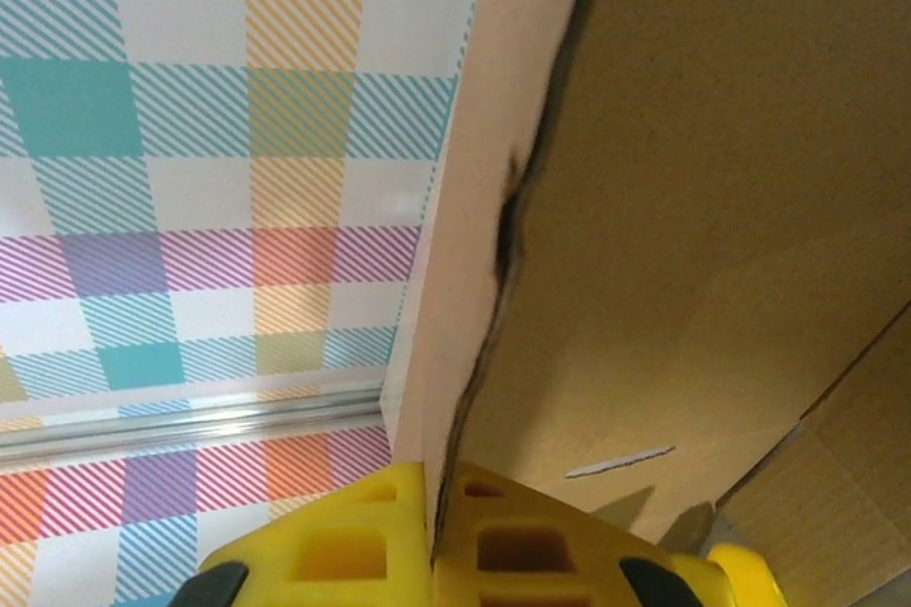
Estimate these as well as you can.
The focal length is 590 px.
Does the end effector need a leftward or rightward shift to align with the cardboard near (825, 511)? Right.
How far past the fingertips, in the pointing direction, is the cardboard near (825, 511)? Around 3.0 in.
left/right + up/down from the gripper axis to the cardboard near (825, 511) Right: 5.4 in and down: 3.5 in.
